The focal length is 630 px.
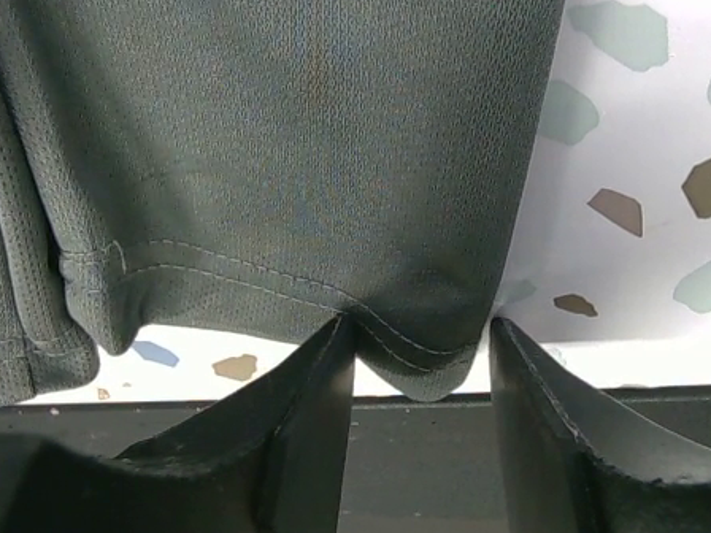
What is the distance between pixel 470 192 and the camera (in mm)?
112

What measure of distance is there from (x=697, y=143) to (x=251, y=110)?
78 mm

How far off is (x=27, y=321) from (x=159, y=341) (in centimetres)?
5.9

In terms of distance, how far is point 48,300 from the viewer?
13.1 centimetres

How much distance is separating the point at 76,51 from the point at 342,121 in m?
0.048

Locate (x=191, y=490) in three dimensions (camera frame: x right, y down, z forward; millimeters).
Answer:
(-12, 17, 49)

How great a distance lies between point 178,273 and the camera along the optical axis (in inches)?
5.67

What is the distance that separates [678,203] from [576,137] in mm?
24

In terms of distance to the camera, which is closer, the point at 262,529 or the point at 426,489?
the point at 262,529

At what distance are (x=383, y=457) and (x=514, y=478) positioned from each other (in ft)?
0.313

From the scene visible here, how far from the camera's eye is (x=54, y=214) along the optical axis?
0.123 metres

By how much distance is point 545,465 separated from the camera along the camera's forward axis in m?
0.082

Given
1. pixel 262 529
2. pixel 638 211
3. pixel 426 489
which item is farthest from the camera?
pixel 426 489

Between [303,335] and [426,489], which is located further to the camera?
[426,489]

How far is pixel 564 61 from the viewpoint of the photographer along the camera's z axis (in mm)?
97

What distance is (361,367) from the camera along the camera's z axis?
0.566 feet

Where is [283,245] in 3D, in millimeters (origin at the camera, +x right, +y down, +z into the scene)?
(-15, -5, 137)

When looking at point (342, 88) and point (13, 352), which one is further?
point (13, 352)

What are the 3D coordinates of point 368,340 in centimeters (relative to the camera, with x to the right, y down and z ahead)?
(0.3, 1.7, 14.8)

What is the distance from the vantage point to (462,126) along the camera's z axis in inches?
4.09

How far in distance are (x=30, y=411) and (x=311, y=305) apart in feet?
0.508

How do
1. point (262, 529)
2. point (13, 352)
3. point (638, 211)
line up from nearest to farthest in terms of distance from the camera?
point (262, 529) < point (638, 211) < point (13, 352)

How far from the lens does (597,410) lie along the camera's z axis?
0.087m
